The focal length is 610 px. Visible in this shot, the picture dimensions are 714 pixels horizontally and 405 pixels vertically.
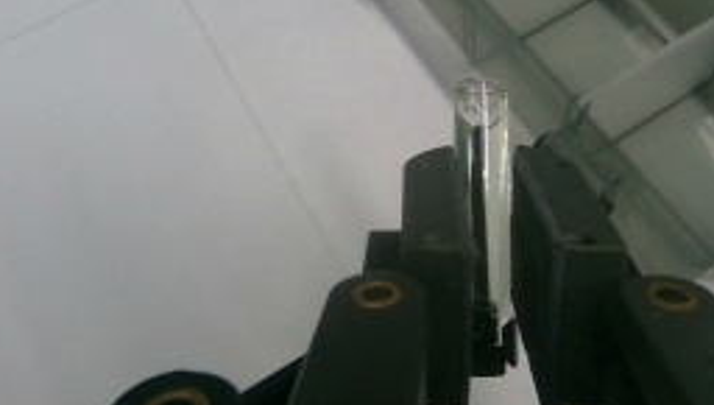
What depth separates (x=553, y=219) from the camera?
7.7cm

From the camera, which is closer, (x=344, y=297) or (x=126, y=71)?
(x=344, y=297)

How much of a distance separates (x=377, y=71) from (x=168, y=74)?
2.95 inches

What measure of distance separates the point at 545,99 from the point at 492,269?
80mm

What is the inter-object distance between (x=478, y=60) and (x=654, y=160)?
0.063 m

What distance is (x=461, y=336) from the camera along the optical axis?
7.5 centimetres

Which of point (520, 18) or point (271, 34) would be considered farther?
point (271, 34)

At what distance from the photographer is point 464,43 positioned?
0.194 metres

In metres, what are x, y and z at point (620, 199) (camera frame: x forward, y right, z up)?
(0.142, 0.065, 0.001)

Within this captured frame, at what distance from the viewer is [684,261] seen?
133 millimetres

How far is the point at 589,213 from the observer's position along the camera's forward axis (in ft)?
0.258

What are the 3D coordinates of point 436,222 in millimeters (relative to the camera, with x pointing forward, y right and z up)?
(81, 11, -3)

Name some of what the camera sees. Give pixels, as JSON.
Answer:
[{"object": "small clear tube", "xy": [483, 171]}]

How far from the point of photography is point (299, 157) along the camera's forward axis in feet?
0.656

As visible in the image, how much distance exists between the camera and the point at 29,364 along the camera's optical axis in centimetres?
18.9

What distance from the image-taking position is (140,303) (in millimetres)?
191

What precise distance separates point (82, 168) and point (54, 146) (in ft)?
0.049

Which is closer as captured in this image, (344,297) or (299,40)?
(344,297)
